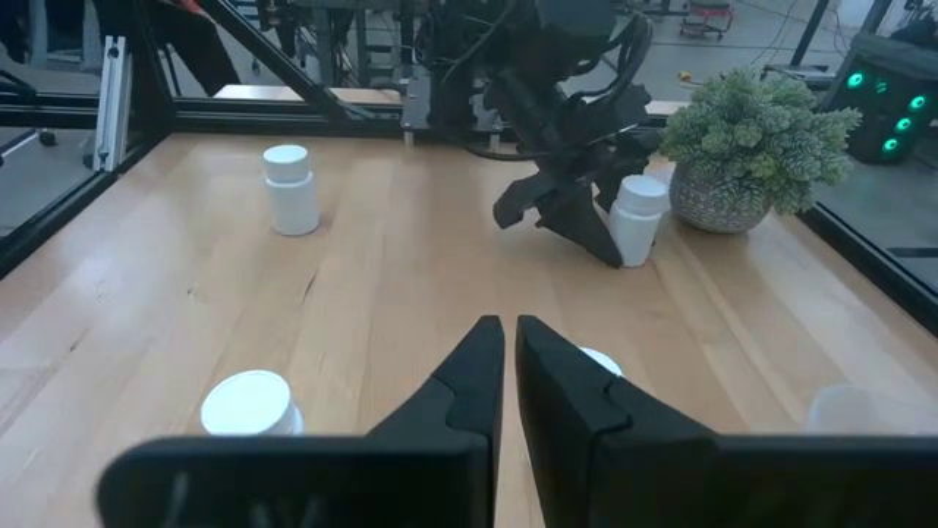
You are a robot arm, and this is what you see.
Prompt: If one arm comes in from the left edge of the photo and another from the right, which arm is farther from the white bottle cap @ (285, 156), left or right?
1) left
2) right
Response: 2) right

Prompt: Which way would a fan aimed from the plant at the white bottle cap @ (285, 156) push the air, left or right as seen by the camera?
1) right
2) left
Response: 2) left

